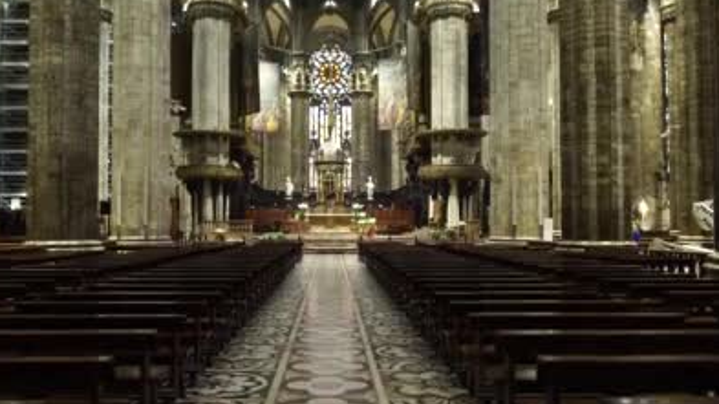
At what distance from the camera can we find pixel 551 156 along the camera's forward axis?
31.8 m

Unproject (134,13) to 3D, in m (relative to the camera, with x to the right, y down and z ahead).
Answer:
(-7.72, -6.46, 24.53)

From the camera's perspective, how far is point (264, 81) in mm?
55815

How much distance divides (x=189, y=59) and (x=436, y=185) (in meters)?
13.3

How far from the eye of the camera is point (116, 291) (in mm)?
6131

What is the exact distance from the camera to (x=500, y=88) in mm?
25869

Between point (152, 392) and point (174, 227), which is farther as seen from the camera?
point (174, 227)

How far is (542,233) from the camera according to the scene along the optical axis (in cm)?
2333

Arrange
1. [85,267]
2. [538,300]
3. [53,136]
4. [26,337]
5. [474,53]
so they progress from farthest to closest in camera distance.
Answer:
[474,53]
[53,136]
[85,267]
[538,300]
[26,337]

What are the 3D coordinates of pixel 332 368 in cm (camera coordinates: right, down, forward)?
(-25, 149, 650)

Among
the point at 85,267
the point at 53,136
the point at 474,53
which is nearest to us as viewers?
the point at 85,267

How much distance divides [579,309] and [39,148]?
14220 millimetres

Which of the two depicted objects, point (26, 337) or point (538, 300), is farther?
point (538, 300)

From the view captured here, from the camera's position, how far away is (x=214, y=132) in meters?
32.3

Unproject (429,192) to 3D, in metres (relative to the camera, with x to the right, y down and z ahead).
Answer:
(3.61, -0.48, 37.97)

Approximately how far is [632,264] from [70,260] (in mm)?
9482

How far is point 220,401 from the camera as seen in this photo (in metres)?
5.26

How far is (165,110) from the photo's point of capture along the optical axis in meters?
25.5

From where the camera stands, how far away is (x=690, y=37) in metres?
21.2

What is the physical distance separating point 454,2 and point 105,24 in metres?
16.3

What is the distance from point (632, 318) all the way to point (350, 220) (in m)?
33.9

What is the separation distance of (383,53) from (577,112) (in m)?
42.6

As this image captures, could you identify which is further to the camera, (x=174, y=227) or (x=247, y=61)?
(x=247, y=61)
